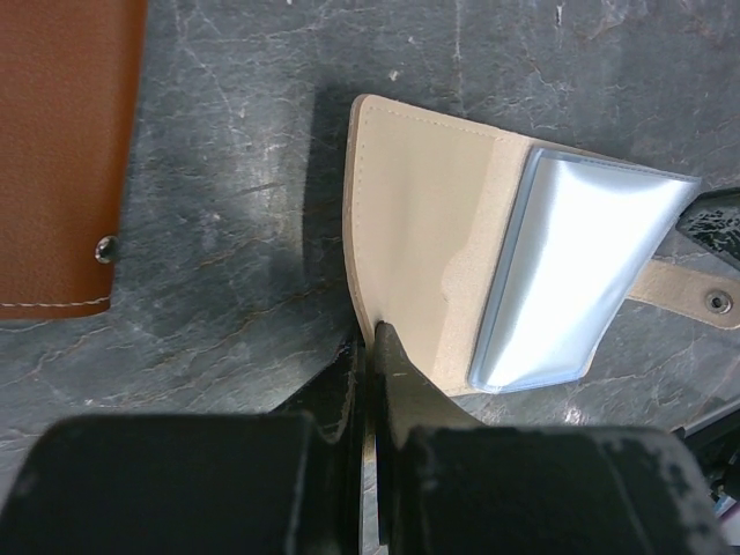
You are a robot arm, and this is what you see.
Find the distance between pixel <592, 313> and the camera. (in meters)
0.19
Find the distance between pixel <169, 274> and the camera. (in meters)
0.12
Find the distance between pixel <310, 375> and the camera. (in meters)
0.15
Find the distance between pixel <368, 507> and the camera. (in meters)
0.08
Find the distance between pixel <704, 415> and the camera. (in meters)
0.33
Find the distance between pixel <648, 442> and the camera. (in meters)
0.03
